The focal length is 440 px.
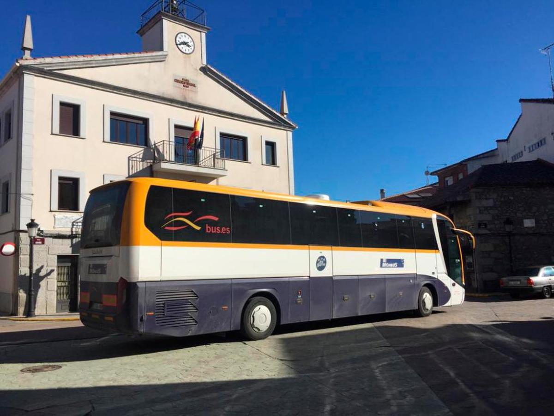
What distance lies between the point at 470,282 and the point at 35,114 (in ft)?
75.1

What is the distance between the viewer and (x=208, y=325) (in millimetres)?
8633

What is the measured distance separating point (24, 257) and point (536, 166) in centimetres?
2752

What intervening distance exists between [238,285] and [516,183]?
20.6 metres

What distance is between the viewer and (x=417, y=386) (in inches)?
237

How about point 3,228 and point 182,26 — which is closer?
point 3,228

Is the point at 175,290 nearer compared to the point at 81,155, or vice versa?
the point at 175,290

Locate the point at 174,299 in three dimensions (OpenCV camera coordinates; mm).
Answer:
(-1889, 1685, 8141)

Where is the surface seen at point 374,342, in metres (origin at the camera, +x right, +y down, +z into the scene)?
(2.05, 2.83, 9.30)

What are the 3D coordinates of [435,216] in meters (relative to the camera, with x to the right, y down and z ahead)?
(5.19, 0.28, 14.52)

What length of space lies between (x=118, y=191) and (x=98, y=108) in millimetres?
13087

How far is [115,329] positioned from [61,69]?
48.9 feet

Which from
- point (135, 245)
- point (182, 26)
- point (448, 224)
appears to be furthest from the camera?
point (182, 26)

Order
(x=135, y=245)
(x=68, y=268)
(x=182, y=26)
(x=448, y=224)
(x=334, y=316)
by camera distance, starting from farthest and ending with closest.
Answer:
(x=182, y=26), (x=68, y=268), (x=448, y=224), (x=334, y=316), (x=135, y=245)

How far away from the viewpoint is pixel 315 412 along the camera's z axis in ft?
16.3

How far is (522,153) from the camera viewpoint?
34250 mm

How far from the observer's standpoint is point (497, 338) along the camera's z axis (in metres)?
9.55

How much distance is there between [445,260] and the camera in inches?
573

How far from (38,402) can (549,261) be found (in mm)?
25959

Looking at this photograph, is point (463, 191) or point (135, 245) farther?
point (463, 191)

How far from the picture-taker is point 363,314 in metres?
11.9

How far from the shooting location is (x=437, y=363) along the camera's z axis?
7344 millimetres

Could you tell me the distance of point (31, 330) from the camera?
508 inches
